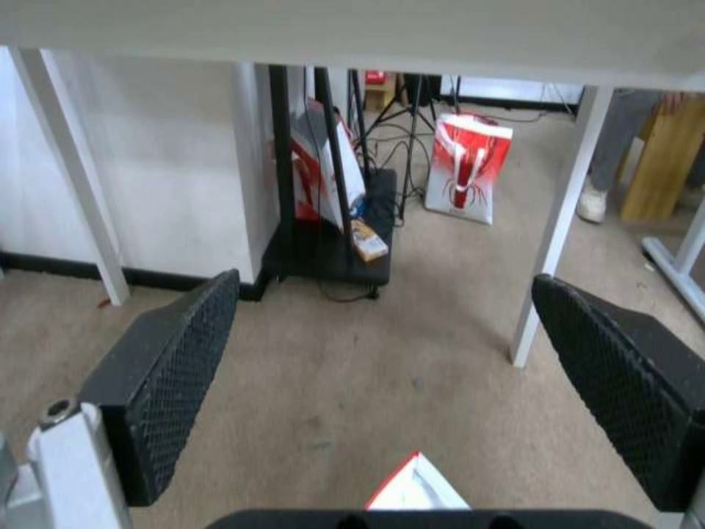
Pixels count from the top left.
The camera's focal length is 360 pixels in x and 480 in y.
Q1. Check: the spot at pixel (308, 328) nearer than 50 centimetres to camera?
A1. No.

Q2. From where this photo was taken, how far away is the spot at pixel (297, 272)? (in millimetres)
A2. 1173 millimetres.

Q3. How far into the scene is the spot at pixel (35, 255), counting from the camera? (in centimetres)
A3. 121.8 centimetres.

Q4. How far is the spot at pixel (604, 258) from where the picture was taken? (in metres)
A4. 1.385 metres.

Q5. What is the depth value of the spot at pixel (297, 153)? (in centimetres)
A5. 115.3 centimetres.

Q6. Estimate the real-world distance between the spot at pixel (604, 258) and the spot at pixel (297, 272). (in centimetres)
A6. 118.8 centimetres.

